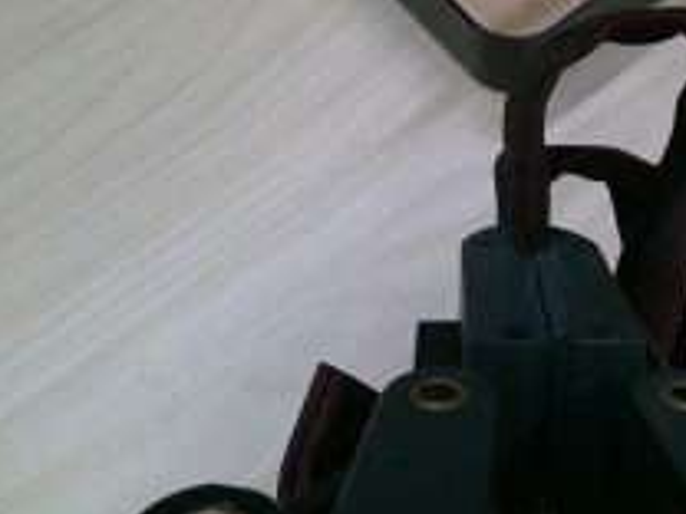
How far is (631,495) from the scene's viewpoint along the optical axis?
7.5cm

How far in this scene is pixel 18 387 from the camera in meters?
0.241

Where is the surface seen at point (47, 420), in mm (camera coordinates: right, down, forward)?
(-88, 50, 235)

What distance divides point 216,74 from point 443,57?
0.082 metres

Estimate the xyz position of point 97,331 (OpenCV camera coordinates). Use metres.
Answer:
(-0.076, 0.024, 0.243)

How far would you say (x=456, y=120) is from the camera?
24.7 cm

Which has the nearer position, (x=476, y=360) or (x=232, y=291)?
(x=476, y=360)

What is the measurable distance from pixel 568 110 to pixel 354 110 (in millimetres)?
75

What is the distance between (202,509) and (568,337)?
45 mm

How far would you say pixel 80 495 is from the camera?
0.224m

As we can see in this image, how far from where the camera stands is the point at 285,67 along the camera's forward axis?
0.268m

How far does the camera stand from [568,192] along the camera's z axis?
0.229 metres

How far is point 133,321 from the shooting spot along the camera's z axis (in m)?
0.242

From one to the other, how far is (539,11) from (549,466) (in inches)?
7.95

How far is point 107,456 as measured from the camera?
0.746 feet

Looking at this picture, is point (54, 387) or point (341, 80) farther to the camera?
point (341, 80)

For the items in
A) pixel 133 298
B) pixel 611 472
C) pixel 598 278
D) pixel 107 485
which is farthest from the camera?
pixel 133 298
